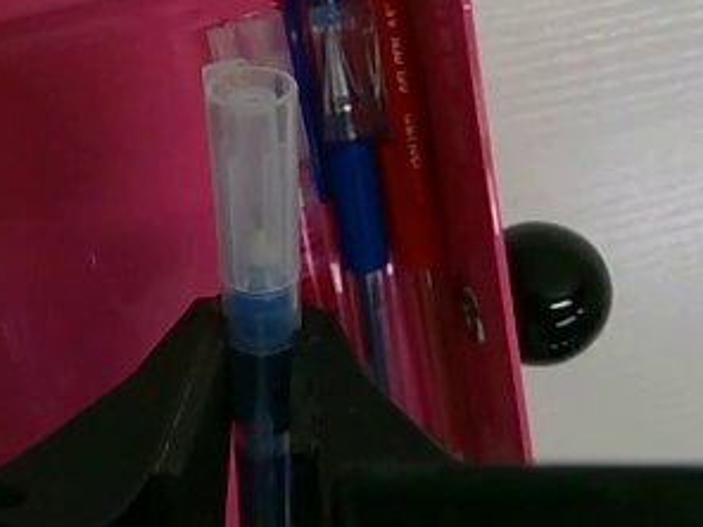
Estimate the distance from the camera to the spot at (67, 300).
0.194 metres
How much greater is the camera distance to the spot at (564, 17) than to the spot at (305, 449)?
0.163 metres
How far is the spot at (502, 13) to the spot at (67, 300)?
0.137 metres
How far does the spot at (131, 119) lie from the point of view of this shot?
0.180 metres
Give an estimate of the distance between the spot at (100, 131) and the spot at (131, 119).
0.007 metres
